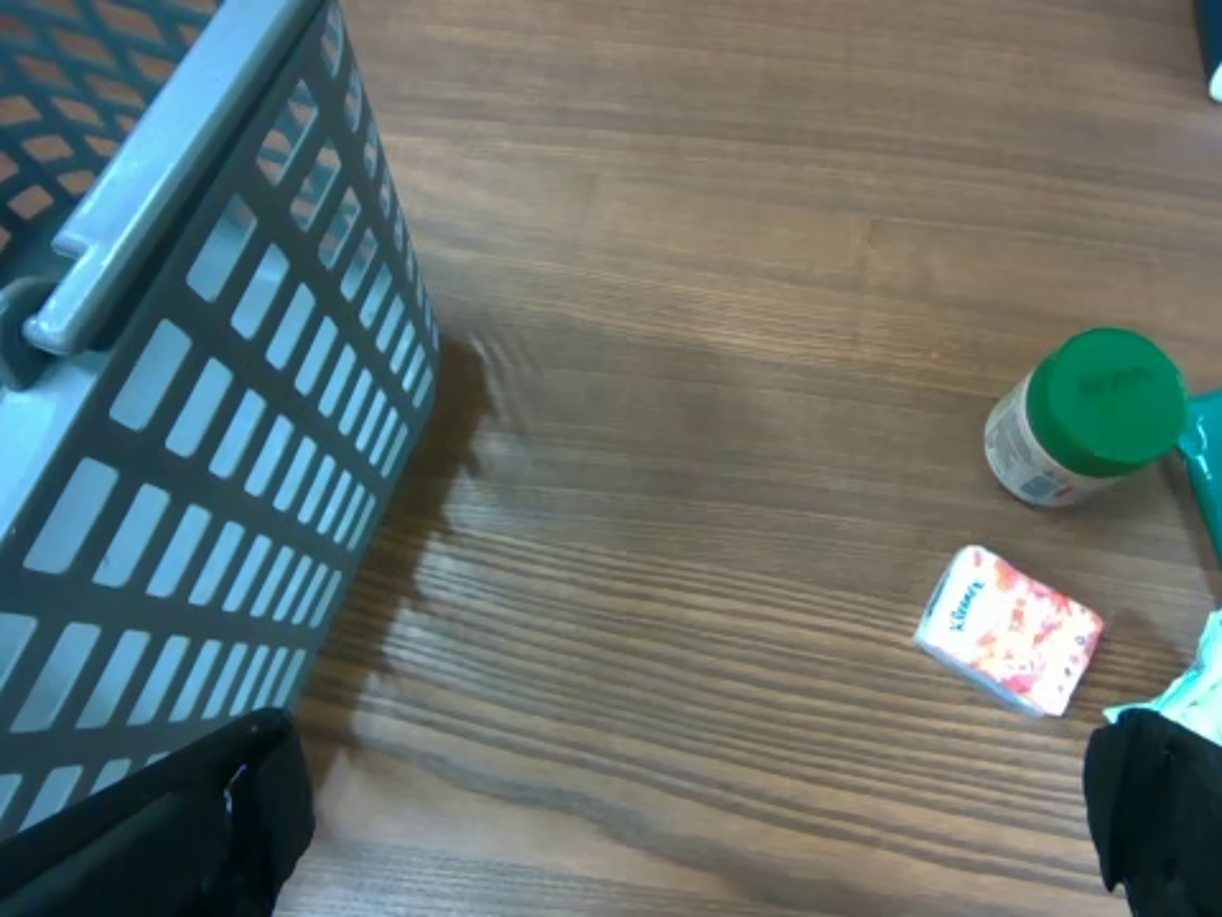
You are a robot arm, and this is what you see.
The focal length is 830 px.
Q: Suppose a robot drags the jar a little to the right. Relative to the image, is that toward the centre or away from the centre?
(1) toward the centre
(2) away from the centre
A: (2)
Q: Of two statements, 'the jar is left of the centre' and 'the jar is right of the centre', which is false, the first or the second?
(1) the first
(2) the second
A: (1)
